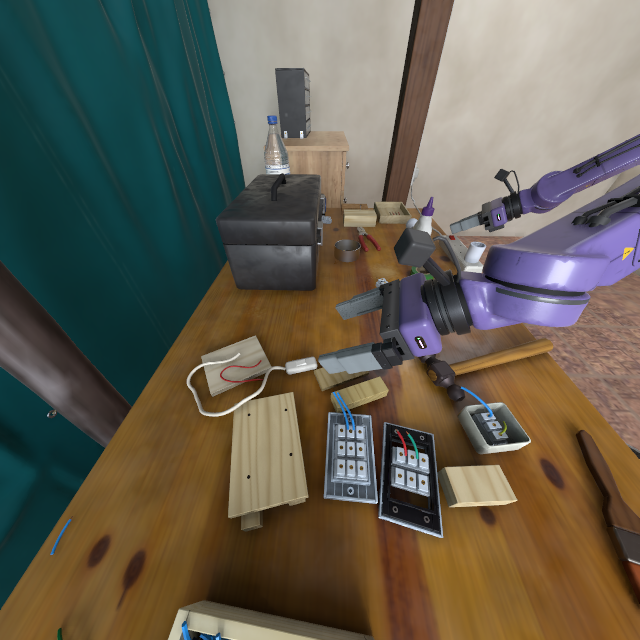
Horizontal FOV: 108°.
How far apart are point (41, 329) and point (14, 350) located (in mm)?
59

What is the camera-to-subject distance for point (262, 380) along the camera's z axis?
0.40 m

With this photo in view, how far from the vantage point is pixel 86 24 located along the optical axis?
82.0 centimetres

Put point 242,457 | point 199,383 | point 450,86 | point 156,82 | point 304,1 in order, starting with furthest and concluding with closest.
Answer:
1. point 450,86
2. point 304,1
3. point 156,82
4. point 199,383
5. point 242,457

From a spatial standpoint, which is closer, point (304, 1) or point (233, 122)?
point (304, 1)

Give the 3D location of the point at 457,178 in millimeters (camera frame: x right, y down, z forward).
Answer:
(1335, -1374, 2234)

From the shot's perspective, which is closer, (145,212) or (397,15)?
(145,212)

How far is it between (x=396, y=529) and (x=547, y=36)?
3.03m

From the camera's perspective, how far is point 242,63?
1764 mm

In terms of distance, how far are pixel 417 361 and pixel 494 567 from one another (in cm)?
26.0

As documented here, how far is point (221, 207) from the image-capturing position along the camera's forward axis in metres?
1.87

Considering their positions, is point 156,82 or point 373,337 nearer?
point 373,337

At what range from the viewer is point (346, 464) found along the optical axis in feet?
0.97

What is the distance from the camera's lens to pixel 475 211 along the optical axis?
243.4 centimetres

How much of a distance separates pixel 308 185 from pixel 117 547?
767 mm

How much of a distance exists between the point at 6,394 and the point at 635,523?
1.26m

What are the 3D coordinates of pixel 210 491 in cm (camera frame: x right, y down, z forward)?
(-13.6, 21.3, 28.6)

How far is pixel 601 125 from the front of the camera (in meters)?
1.93

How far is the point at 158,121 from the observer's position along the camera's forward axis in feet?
3.80

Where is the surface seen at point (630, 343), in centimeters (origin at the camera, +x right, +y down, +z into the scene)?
(196.6, 14.9, 145.7)

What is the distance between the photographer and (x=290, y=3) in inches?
61.65

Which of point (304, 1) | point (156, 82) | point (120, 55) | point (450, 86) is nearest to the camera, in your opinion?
point (120, 55)

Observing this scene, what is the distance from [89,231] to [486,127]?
2858 mm
